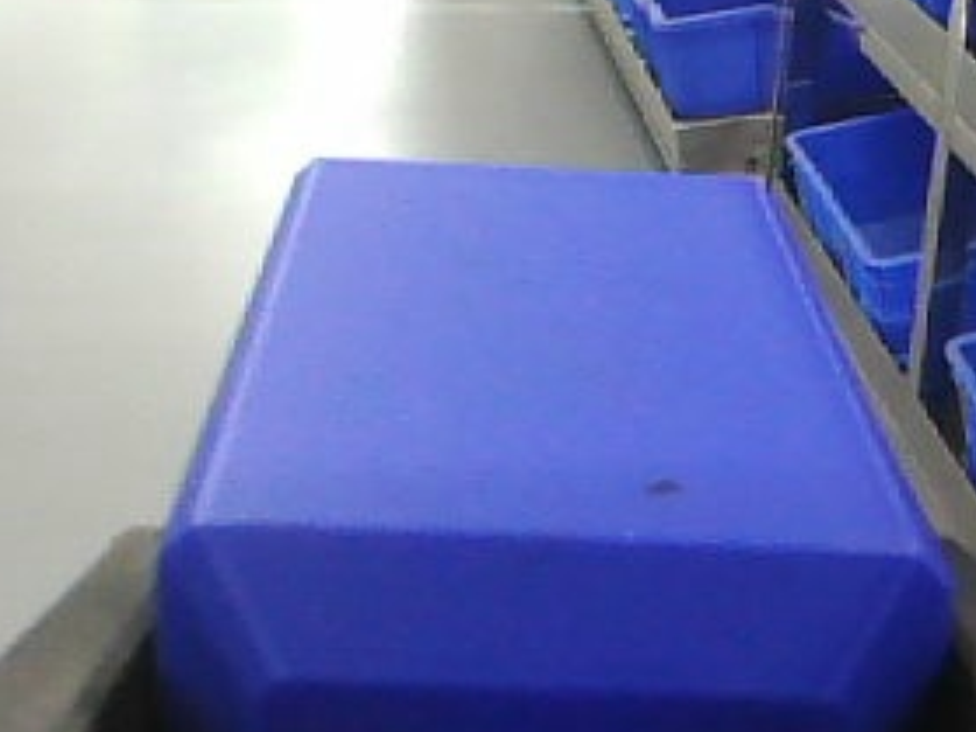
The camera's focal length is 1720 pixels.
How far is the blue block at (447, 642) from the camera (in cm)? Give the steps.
Real span: about 4.7 cm
Endpoints: (155, 642), (949, 642)
Apparent span = 949 - 155 = 794 px
Distance = focal length * real span / apparent span = 1720 * 4.7 / 794 = 10.2 cm
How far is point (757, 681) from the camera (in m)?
0.097
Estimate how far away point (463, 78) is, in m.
3.421
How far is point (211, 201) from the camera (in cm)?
282.7
